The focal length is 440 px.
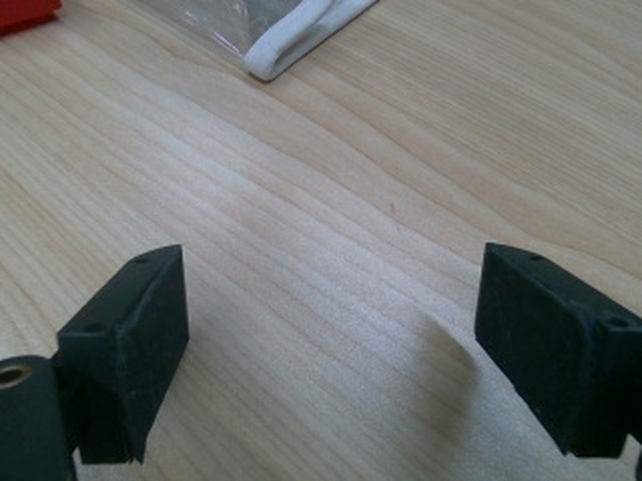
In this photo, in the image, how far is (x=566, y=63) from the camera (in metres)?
0.18

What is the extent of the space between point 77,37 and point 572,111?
183mm

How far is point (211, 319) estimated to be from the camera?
10.5 cm

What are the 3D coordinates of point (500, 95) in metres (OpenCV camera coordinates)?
(0.066, -0.054, 0.165)

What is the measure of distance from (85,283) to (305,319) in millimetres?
56

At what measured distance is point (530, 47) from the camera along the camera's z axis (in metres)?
0.18

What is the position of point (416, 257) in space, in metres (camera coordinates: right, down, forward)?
(0.026, 0.005, 0.122)

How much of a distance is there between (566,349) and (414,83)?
120 mm

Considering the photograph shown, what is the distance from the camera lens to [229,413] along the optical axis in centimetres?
9.5

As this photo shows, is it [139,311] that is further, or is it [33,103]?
[33,103]

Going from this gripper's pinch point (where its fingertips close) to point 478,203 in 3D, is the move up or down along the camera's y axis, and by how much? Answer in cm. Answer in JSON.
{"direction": "up", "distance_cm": 1.8}

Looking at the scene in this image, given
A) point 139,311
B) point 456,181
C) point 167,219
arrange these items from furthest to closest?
point 456,181 → point 167,219 → point 139,311

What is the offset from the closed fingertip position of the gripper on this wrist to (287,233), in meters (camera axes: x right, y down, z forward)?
(-0.012, -0.009, 0.008)

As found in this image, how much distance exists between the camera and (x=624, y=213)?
0.465 feet

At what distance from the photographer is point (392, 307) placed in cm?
11.4

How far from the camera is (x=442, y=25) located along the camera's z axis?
0.607 ft

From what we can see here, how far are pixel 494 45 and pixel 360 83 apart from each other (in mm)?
66

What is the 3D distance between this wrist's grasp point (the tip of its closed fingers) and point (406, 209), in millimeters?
33

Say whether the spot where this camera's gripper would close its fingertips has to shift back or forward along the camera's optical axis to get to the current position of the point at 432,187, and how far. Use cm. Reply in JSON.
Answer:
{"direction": "forward", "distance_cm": 2.4}

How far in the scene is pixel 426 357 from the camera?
10.8 centimetres

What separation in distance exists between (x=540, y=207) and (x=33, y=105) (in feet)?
0.53

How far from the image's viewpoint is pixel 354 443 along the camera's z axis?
0.312ft

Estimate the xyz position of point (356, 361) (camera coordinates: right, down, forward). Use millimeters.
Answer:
(8, 29, 105)

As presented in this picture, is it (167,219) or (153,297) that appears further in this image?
(167,219)

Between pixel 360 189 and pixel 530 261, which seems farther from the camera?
pixel 360 189

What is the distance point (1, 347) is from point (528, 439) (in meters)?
0.12

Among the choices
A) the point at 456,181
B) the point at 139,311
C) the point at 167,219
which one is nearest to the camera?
the point at 139,311
